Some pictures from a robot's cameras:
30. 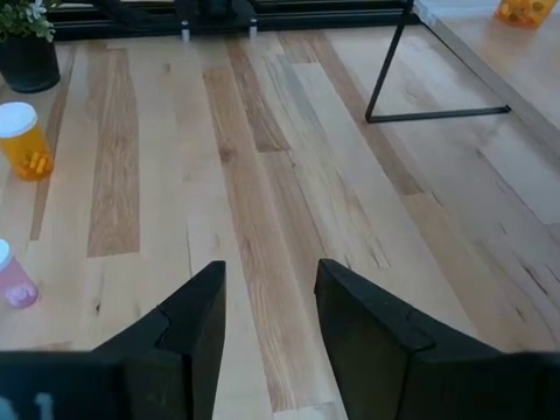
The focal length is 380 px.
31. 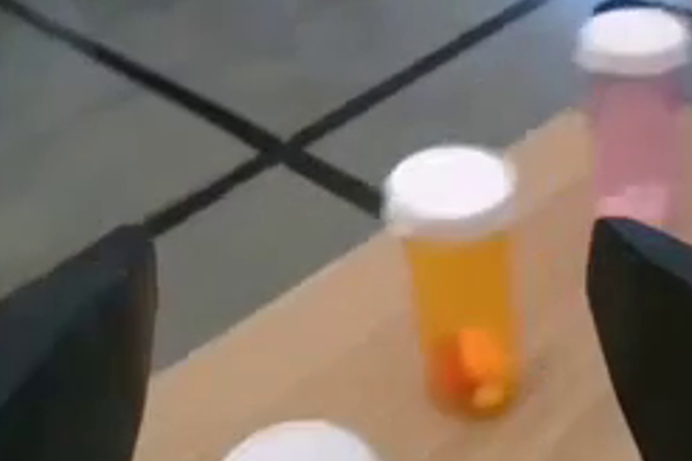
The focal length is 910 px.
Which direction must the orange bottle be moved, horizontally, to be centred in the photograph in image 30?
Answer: Right.
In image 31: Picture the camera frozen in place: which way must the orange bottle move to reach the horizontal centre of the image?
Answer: Left.
